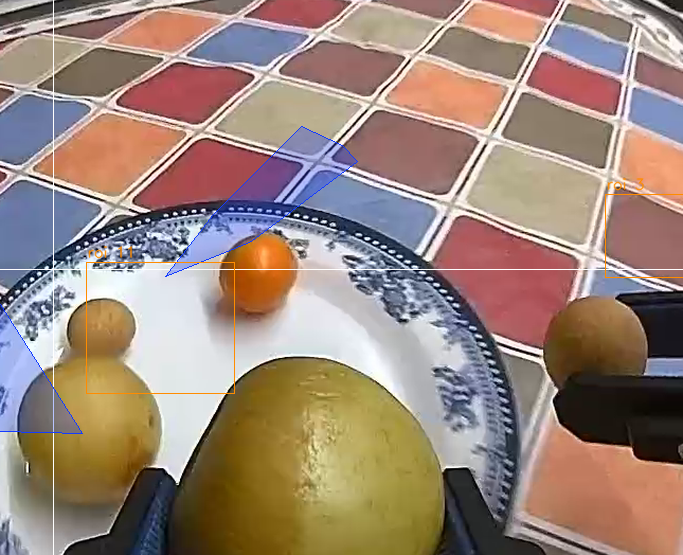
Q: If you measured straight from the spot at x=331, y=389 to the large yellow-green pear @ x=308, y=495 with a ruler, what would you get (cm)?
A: Approx. 2 centimetres.
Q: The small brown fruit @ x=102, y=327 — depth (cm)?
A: Approx. 24 centimetres.
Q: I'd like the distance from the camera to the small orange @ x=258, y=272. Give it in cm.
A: Approx. 25 centimetres.
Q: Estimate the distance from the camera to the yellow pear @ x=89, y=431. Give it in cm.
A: Approx. 18 centimetres.
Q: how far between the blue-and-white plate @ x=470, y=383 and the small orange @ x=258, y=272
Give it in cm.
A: Approx. 9 centimetres.
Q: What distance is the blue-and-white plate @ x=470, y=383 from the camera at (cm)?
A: Approx. 24 centimetres.
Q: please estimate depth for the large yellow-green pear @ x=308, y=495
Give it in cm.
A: Approx. 8 centimetres.
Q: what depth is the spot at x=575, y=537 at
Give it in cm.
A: Approx. 21 centimetres.
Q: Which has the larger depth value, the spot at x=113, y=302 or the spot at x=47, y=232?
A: The spot at x=47, y=232.
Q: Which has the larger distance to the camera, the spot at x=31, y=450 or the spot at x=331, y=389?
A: The spot at x=31, y=450.
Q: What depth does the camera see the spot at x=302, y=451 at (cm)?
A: Approx. 9 centimetres.
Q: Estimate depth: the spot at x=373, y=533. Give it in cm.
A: Approx. 9 centimetres.
